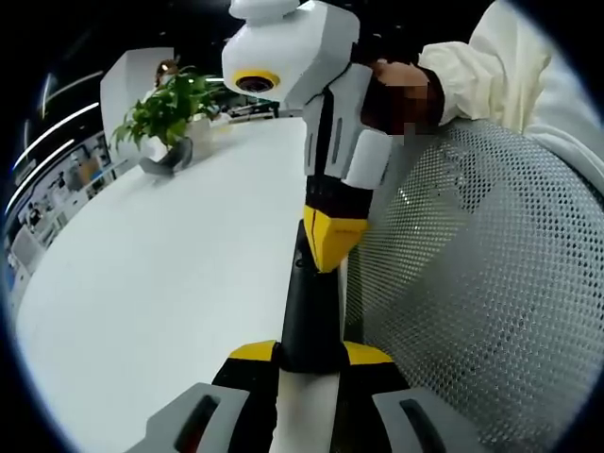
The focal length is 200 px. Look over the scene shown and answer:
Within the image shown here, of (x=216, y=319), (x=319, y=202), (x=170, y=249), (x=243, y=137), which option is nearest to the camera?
(x=319, y=202)

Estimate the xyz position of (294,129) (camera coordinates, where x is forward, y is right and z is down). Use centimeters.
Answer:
(75.2, -7.2, -46.7)

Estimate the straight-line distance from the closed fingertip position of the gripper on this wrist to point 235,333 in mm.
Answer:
62

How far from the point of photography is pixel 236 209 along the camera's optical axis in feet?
0.890

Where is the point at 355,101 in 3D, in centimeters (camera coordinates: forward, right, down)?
(7.6, 2.1, -6.6)

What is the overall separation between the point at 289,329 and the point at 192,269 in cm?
13.3

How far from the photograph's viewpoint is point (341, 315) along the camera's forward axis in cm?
15.0

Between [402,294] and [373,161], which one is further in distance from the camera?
[402,294]

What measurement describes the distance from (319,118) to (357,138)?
0.156 feet

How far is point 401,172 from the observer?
0.173 meters

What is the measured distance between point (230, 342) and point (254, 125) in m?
1.180

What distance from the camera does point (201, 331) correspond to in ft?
0.439

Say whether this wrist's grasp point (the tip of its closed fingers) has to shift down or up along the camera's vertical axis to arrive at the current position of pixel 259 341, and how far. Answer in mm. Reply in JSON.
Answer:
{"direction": "down", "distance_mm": 25}

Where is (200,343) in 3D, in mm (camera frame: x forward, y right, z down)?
(126, -89, 82)

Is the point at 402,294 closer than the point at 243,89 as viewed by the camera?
No

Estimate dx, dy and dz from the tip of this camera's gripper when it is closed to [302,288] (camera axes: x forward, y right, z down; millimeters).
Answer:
(24, -5, -14)

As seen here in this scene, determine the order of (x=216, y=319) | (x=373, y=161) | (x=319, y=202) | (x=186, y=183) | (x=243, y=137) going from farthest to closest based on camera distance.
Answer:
(x=243, y=137)
(x=186, y=183)
(x=216, y=319)
(x=319, y=202)
(x=373, y=161)

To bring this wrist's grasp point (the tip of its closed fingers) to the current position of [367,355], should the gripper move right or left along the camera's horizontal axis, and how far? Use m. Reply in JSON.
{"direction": "right", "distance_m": 0.031}

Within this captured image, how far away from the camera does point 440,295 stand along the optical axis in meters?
0.105

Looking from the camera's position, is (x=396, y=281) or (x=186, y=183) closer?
(x=396, y=281)

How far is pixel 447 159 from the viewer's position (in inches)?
4.76

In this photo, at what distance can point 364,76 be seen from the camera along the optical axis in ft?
0.229

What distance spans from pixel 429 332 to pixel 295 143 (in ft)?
1.880

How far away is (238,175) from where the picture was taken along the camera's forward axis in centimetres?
37.2

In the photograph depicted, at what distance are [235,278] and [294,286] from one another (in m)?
0.065

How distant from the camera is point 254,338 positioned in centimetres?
13.4

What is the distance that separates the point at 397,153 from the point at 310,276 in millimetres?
150
